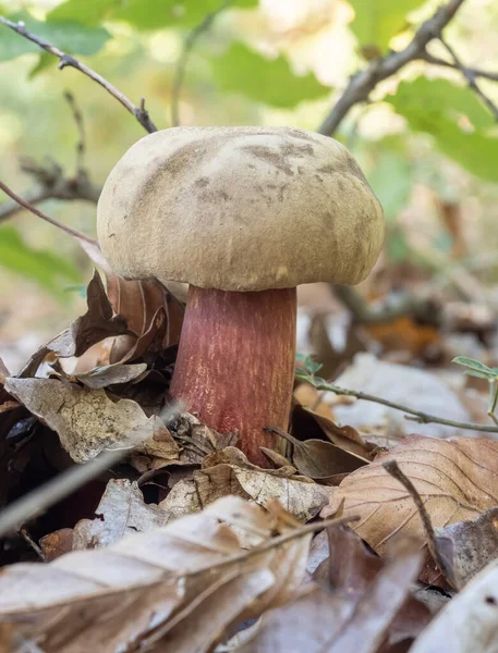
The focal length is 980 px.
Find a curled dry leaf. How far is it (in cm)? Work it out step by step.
Location: (338, 613)
Endpoints: (231, 650), (418, 569)
Size in the image = √((418 − 231)² + (650 − 569)²) = 204 px
True size ≈ 4.4 cm
Distance = focal length × true size ÷ size in the image = 980 × 4.4 ÷ 204 = 21.1 cm
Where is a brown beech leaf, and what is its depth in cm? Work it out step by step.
Location: (259, 484)
Endpoints: (195, 471), (328, 500)
Size in the image = √((328 − 195)² + (500 − 471)²) = 136 px
True size ≈ 4.0 cm
Distance = focal length × true size ÷ size in the image = 980 × 4.0 ÷ 136 = 28.8 cm
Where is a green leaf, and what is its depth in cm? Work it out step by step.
Location: (264, 78)
Endpoints: (210, 62), (325, 95)
Size in the image = √((325 − 210)² + (95 − 62)²) = 120 px
True size ≈ 6.4 cm
Distance = focal length × true size ÷ size in the image = 980 × 6.4 ÷ 120 = 52.3 cm
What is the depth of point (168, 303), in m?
0.346
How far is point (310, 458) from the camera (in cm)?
32.0
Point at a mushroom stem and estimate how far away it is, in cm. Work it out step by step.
Location: (238, 361)
Endpoints: (233, 292), (251, 461)
Size in the image = √((251 − 233)² + (461 − 292)²) = 170 px
True size ≈ 5.4 cm
Distance = focal length × true size ÷ size in the image = 980 × 5.4 ÷ 170 = 31.1 cm
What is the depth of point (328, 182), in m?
0.283
